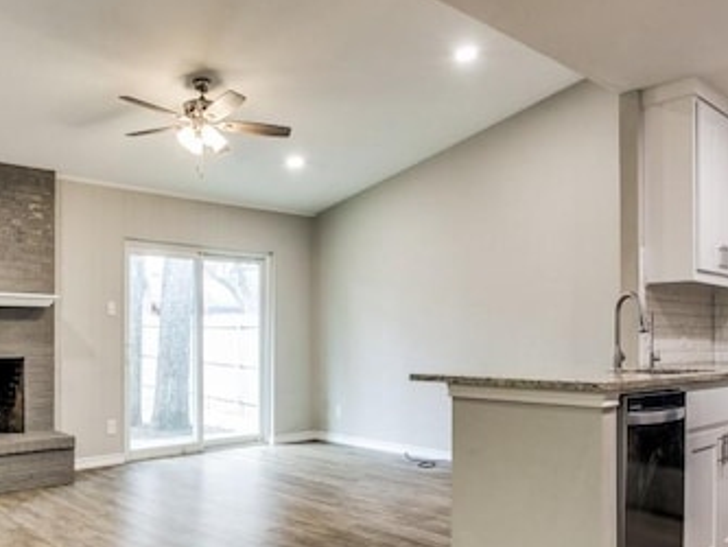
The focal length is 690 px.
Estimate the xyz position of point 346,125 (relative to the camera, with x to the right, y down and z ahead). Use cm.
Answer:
(-14, -117, 574)

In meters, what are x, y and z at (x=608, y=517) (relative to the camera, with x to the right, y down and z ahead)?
(0.90, 0.90, 2.45)

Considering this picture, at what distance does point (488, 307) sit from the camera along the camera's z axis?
609cm

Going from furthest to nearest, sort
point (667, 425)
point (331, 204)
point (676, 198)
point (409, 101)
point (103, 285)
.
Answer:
point (331, 204)
point (103, 285)
point (409, 101)
point (676, 198)
point (667, 425)

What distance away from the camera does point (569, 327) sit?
17.8ft

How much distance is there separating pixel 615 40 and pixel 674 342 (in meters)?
1.87

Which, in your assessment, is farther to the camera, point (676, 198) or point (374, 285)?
point (374, 285)

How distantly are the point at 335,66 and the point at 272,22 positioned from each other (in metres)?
0.73

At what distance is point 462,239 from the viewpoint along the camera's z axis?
6.38 m

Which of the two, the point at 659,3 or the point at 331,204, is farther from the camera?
the point at 331,204

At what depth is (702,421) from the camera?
10.0ft

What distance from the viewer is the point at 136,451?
6551 millimetres

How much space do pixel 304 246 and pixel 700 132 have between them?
16.1ft

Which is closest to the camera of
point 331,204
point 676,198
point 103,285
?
point 676,198

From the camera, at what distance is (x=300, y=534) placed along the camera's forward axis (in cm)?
398

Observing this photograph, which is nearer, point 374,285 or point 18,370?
point 18,370

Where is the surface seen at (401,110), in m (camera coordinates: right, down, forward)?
(0.30, -1.26, 5.58)

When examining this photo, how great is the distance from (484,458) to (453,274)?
147 inches

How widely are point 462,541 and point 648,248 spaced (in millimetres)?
2132

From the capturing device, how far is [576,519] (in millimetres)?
2480

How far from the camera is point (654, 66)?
12.4 feet

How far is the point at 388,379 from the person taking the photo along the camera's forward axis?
7046 millimetres

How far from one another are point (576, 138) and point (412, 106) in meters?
1.31
